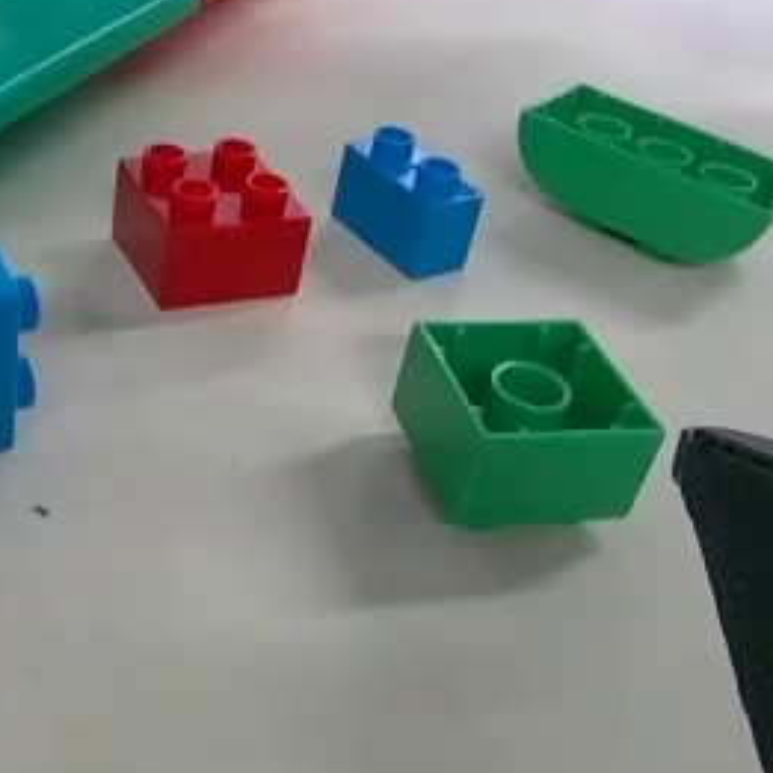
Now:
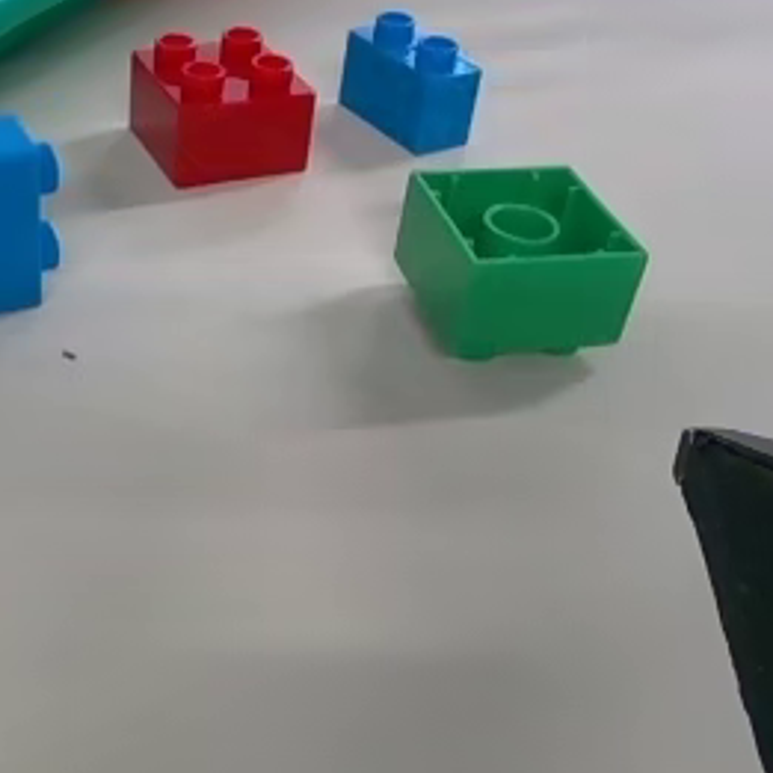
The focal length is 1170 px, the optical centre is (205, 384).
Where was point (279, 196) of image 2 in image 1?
[269, 323]
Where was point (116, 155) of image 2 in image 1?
[98, 269]
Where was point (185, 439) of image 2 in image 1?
[167, 617]
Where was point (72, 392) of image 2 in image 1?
[45, 554]
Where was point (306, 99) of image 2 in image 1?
[301, 223]
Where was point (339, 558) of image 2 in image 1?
[333, 770]
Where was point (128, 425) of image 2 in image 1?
[106, 596]
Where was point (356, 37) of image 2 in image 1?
[353, 150]
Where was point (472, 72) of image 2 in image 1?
[473, 198]
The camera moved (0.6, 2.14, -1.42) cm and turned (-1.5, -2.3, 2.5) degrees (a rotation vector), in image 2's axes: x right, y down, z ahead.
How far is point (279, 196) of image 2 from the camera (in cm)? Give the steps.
In image 1: (269, 323)
Lens distortion: small
With the camera's turn undone = (269, 323) rotated by (1.5, 2.3, -2.5) degrees = (313, 288)
Parallax in y = 288 - 196 = 92 px
Pixels from centre = 288 - 384 = -96 px
Depth = (focal length * move down - pixels from centre * move ahead) / parallax = (1170 * 2.14 - (-96) * (-1.42)) / 92 = (2503.8 - 136.32) / 92 = 2367.48 / 92 = 25.7 cm
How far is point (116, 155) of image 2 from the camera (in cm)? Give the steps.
In image 1: (98, 269)
Lens distortion: small
With the camera's turn undone = (98, 269) rotated by (1.5, 2.3, -2.5) degrees = (139, 242)
Parallax in y = 242 - 155 = 87 px
Pixels from centre = 242 - 384 = -142 px
Depth = (focal length * move down - pixels from centre * move ahead) / parallax = (1170 * 2.14 - (-142) * (-1.42)) / 87 = (2503.8 - 201.64) / 87 = 2302.16 / 87 = 26.5 cm
